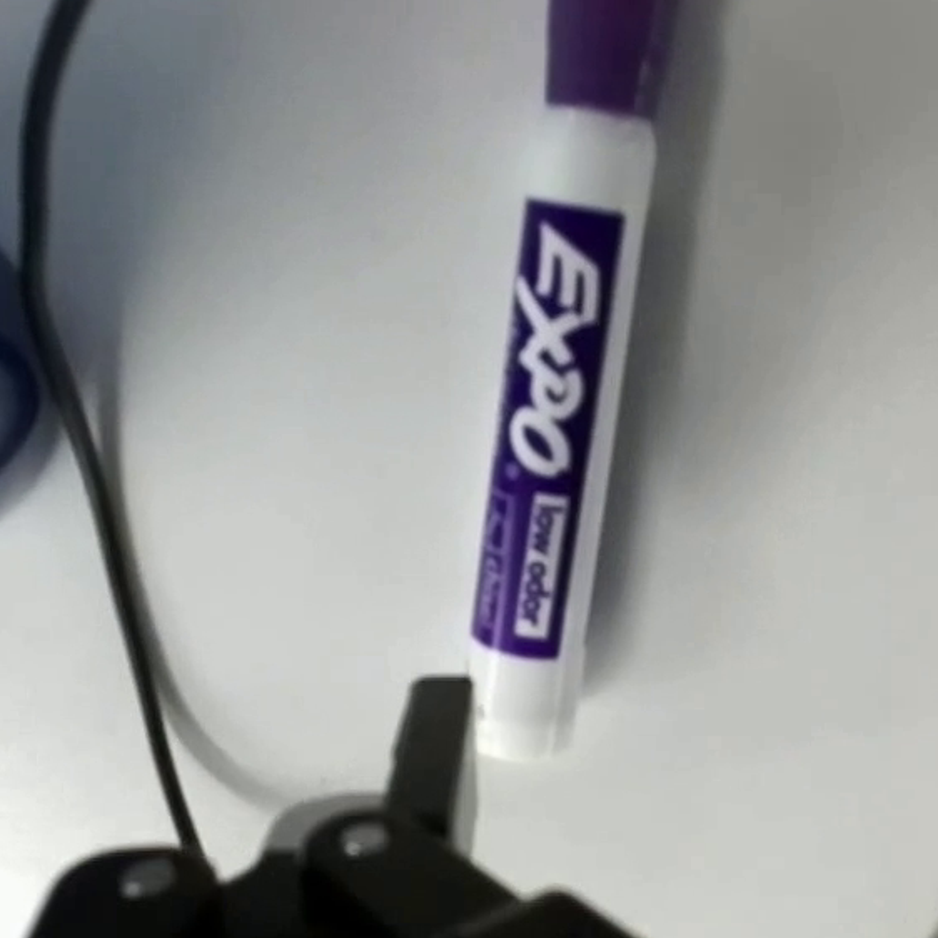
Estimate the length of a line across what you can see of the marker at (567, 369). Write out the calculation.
Real size ≈ 1.7 cm
Edge pixels: (506, 362), (622, 377)
Apparent size = √((622 - 506)² + (377 - 362)²) = 117 px
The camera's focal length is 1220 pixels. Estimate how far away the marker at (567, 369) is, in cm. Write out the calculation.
Distance = focal length · real size / apparent size = 1220 · 1.7 / 117 = 17.7 cm
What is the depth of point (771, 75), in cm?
17.8
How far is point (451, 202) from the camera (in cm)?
18.3
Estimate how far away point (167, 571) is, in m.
0.20
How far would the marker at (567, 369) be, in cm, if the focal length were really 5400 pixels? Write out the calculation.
Distance = focal length · real size / apparent size = 5400 · 1.7 / 117 = 78.5 cm
